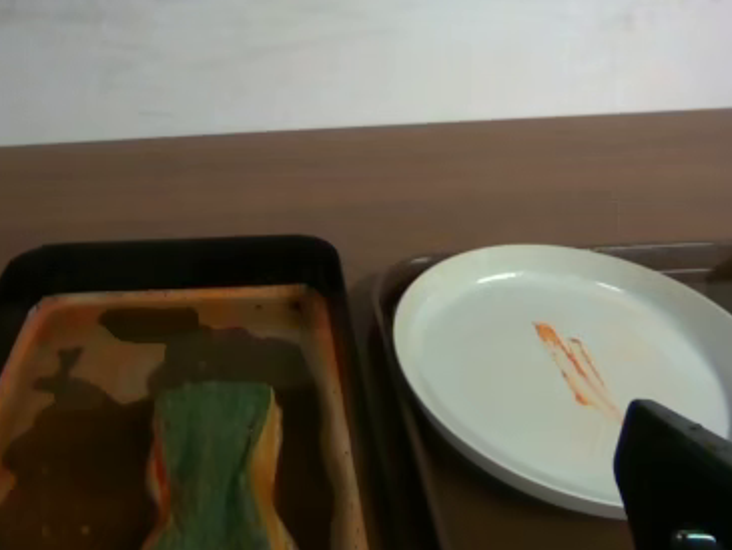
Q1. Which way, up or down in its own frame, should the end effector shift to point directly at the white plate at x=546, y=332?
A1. down

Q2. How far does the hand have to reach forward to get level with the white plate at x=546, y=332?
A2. approximately 23.2 cm

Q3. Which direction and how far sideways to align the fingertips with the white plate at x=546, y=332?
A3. 14.0 cm to the right

